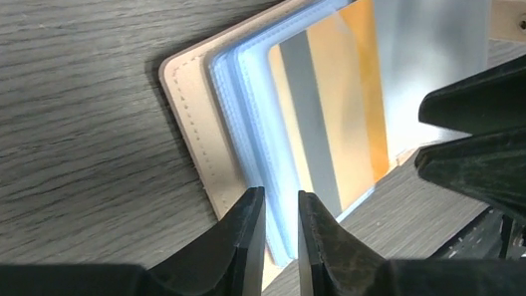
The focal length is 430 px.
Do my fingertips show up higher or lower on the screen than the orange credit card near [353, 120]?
Lower.
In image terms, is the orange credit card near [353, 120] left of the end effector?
No.
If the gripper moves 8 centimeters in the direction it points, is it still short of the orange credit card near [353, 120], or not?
No.
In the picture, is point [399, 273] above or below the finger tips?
Below.
